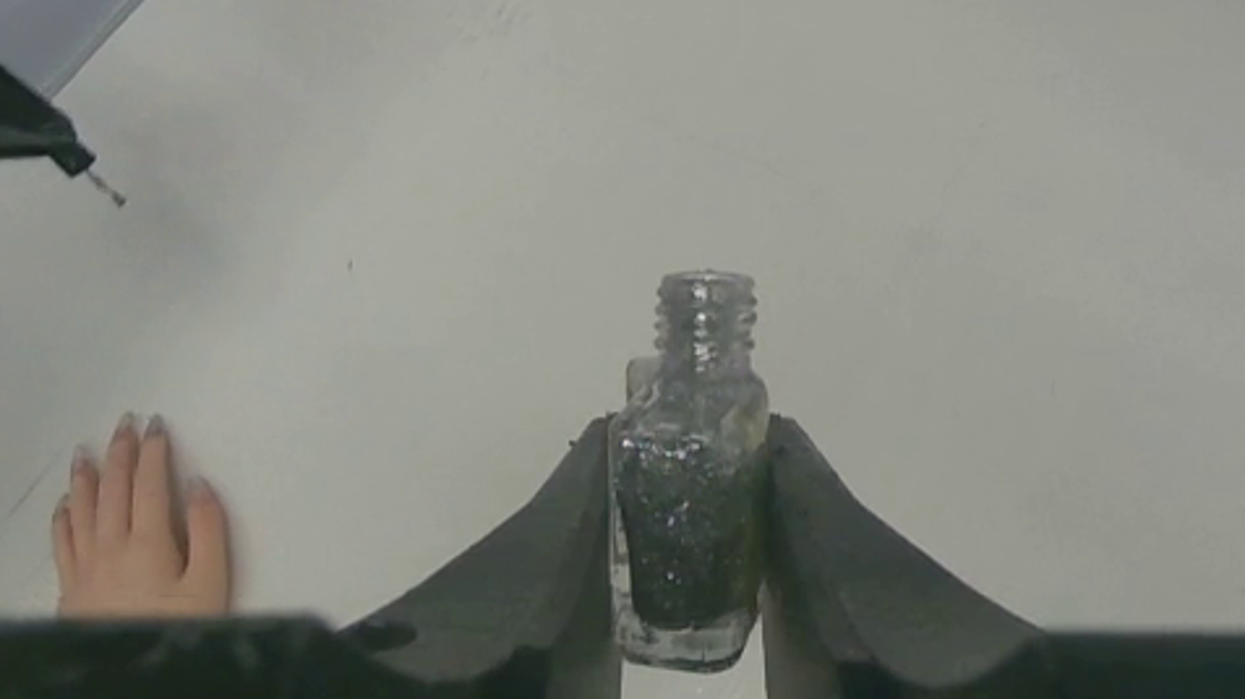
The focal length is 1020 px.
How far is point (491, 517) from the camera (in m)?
0.55
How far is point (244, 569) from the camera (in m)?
0.55
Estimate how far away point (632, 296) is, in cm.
58.8
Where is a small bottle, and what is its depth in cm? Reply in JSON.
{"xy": [687, 436], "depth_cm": 11.4}
